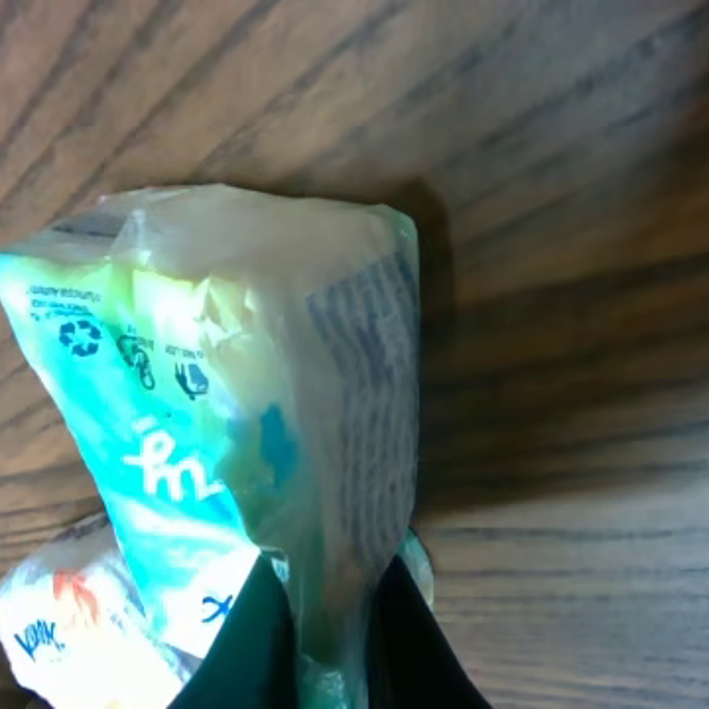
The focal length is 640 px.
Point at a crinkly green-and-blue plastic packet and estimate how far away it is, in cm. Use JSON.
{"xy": [209, 304], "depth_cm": 6.3}
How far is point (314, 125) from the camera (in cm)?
7.6
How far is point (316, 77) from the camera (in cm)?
7.3
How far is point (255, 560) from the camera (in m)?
0.08
